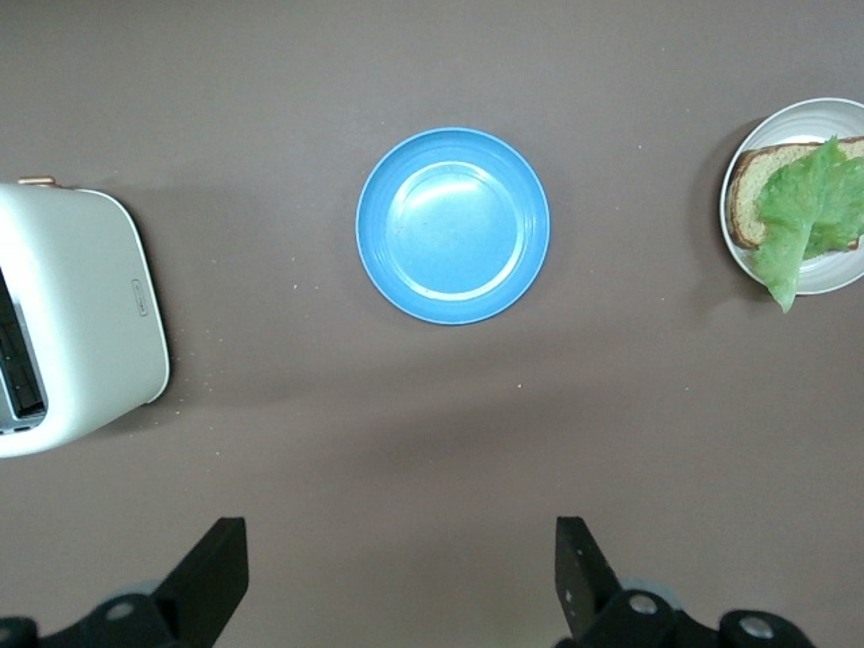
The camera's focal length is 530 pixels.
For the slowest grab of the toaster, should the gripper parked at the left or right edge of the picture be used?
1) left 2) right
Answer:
2
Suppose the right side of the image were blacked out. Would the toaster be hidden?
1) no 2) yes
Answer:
1
